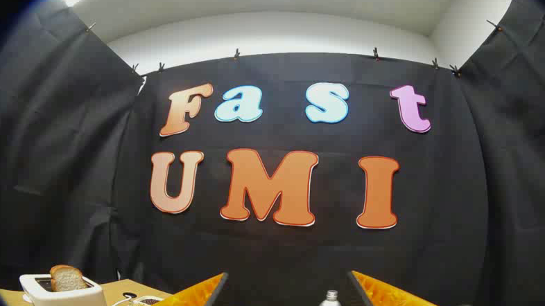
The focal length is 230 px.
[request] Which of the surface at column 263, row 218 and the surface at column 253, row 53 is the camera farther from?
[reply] the surface at column 253, row 53
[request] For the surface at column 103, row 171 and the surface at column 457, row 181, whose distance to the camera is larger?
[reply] the surface at column 103, row 171
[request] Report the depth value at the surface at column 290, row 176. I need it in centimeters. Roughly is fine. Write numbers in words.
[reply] eighty-seven centimetres
